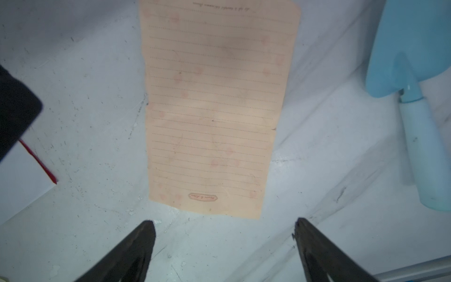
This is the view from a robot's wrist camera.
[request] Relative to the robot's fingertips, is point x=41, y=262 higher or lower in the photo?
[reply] lower
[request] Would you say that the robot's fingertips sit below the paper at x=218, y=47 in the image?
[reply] yes
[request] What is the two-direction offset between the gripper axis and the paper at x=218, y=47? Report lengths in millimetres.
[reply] 6 mm to the left / 92 mm up
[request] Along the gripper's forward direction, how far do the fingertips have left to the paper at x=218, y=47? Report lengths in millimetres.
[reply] 108 mm
